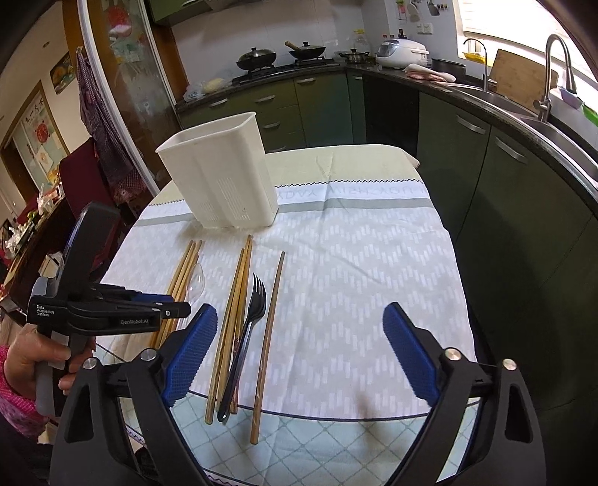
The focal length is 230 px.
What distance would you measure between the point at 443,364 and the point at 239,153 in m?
0.262

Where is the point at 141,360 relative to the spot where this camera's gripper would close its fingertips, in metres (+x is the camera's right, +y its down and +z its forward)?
(-0.057, 0.004, -0.068)

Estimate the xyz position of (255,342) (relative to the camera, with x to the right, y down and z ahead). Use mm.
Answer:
(-44, 100, 226)

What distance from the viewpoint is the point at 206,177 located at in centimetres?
27.8

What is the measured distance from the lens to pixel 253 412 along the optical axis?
17.2 centimetres

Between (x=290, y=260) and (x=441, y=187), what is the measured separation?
0.863 metres

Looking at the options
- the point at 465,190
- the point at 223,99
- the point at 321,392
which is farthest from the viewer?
the point at 223,99

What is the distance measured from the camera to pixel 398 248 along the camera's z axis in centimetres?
26.9

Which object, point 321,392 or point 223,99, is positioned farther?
point 223,99

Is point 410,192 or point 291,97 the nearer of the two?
point 410,192

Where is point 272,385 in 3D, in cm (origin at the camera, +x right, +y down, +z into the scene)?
(-2.4, 13.3, 19.1)

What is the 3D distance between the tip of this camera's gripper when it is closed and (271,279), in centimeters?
15.0

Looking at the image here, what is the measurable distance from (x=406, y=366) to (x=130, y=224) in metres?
2.409

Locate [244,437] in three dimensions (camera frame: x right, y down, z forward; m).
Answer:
(-0.050, 0.180, 0.158)

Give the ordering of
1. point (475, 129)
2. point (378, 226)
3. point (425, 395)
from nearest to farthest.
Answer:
point (425, 395) < point (378, 226) < point (475, 129)

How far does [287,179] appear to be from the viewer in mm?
415

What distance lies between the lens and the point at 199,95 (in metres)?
1.420

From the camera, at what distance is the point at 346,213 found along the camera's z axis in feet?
1.067

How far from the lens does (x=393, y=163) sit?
0.397 metres

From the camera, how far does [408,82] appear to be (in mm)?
726

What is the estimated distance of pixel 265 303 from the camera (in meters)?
0.254

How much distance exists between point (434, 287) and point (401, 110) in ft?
3.405

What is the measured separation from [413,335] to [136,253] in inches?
18.30

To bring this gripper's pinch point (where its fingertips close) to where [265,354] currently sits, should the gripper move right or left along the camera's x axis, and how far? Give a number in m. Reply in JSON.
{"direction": "left", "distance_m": 0.033}

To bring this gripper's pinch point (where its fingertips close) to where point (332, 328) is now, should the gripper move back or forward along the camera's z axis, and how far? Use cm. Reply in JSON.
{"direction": "forward", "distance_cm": 9.1}

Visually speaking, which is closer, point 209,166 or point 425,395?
point 425,395

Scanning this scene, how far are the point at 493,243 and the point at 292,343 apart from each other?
763 millimetres
